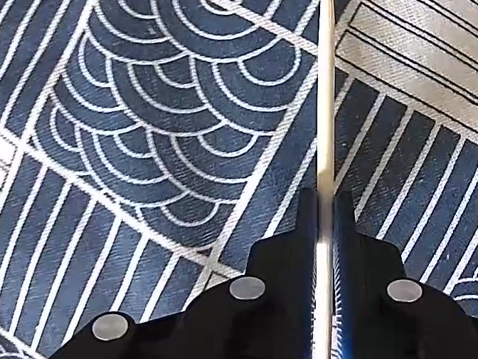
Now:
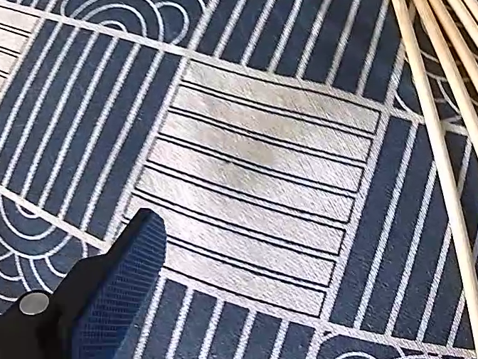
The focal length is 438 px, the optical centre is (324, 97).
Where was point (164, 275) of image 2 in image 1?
[384, 92]
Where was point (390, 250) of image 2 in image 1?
out of view
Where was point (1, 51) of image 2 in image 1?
out of view
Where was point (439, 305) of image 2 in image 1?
out of view
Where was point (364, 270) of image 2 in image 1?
out of view
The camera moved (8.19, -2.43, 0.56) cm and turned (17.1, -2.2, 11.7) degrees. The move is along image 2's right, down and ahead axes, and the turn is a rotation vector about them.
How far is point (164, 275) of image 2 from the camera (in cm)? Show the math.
Same point in image 1: (384, 92)
Lens distortion: too large to triangulate
Depth ≈ 13.0 cm
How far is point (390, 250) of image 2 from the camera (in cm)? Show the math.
Same point in image 1: out of view, so can't triangulate
Depth ≈ 13.6 cm
